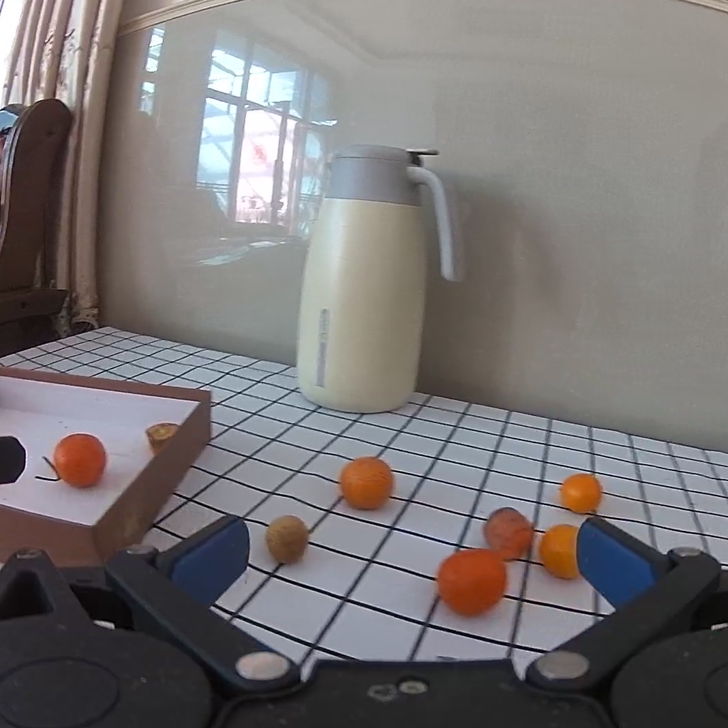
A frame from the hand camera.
<question>Keeping the small brown fruit at (287, 538) visible while masking the small orange at (558, 550), from which side of the image should a card slide in: left or right?</question>
<answer>right</answer>
<question>Name the side of the cream jug at (362, 279) where the small orange at (558, 550) is, left or right.</question>
<answer>right</answer>
<question>Plotting raw top-origin pixel (x, y) centers on a standard y-up chart, which point sits nearer the chart's bottom, the cream jug at (362, 279) or the small orange at (558, 550)?</question>
<answer>the cream jug</answer>
